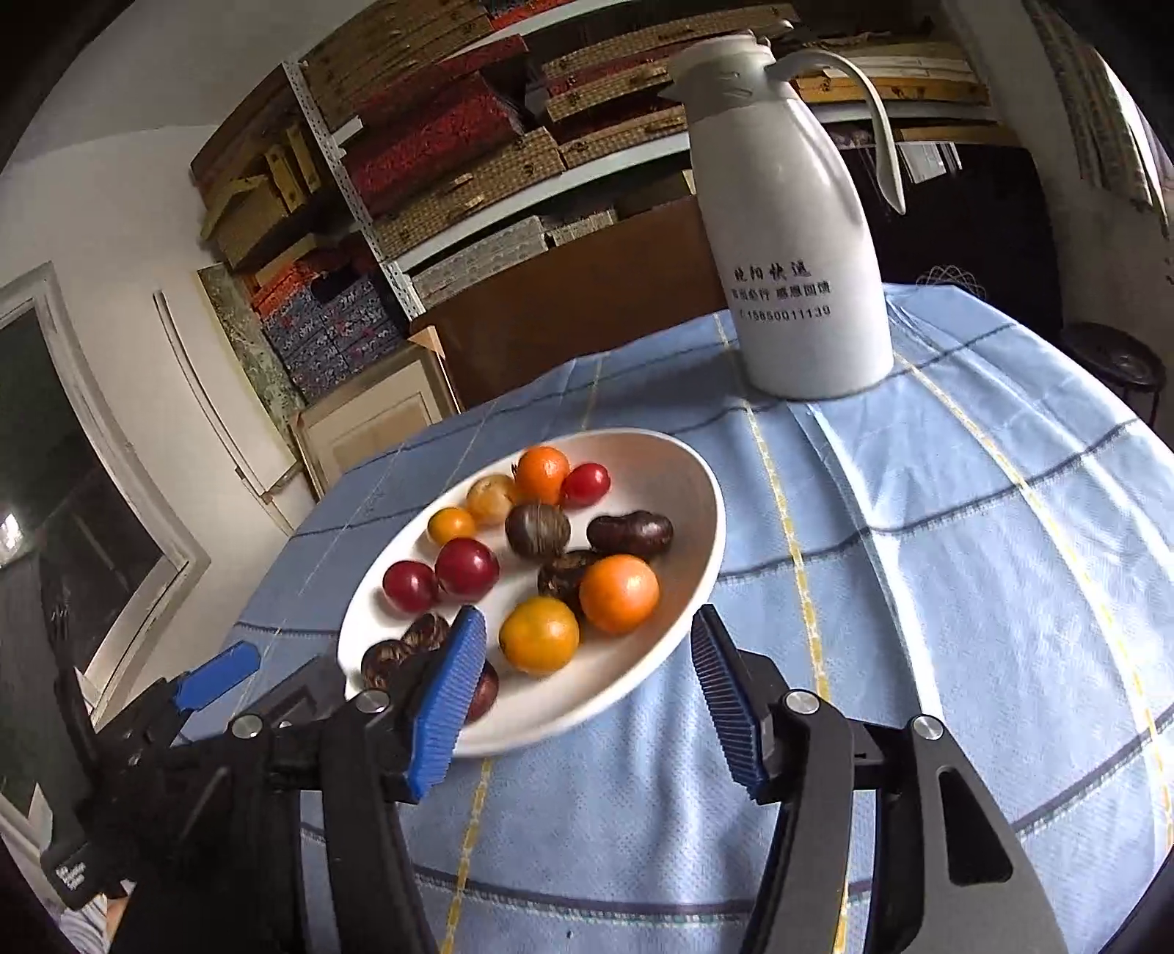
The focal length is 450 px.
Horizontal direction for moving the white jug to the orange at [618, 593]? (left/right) Left.
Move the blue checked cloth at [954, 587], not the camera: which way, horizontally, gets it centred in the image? Left.
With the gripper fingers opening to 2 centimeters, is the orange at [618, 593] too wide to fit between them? Yes.
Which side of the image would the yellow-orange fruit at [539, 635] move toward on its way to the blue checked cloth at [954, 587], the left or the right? Right.
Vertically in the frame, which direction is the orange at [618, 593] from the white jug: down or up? Down.
